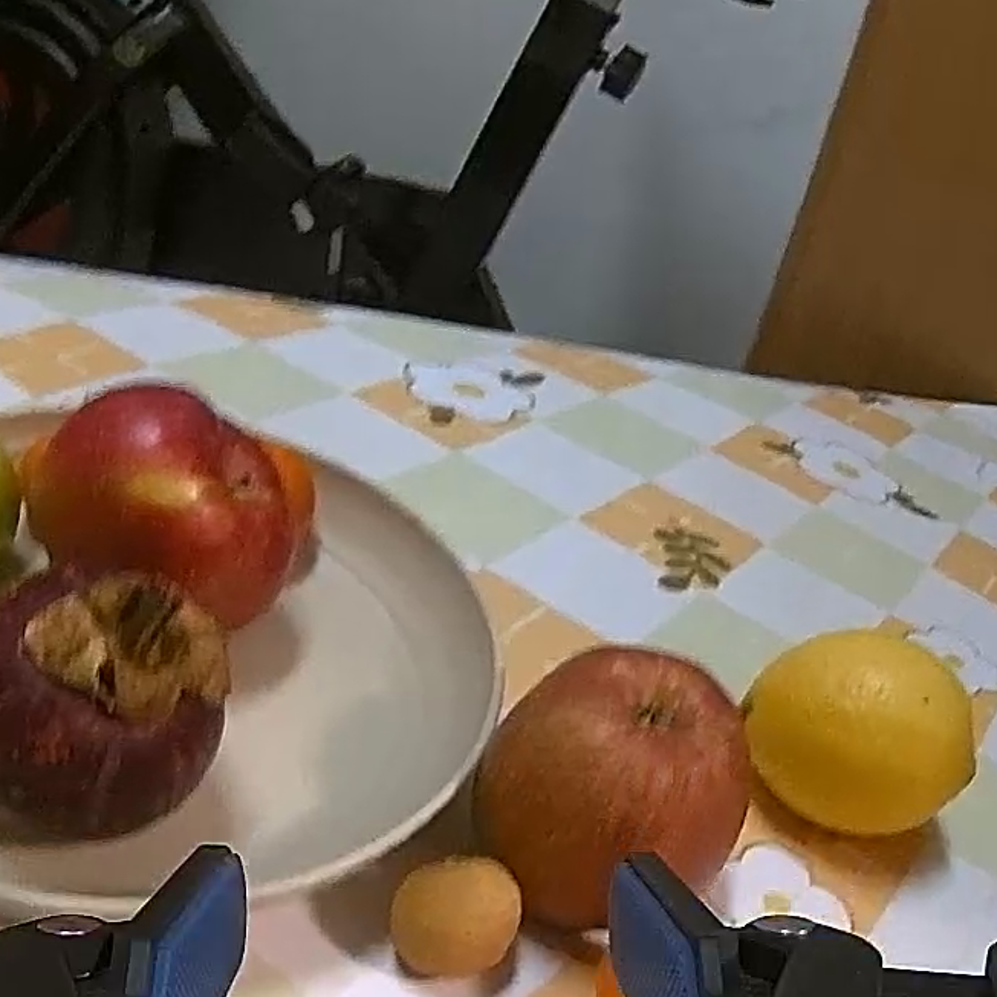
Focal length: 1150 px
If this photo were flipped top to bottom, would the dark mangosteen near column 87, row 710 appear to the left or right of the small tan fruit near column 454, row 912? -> left
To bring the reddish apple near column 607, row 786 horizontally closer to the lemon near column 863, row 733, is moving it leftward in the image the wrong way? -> yes
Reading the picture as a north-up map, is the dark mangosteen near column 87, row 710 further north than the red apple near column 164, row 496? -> no
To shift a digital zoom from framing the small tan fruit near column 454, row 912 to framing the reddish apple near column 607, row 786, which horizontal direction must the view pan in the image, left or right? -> right
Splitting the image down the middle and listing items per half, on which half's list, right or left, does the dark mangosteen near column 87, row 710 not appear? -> right
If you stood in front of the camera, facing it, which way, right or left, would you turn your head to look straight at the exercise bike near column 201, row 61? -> right
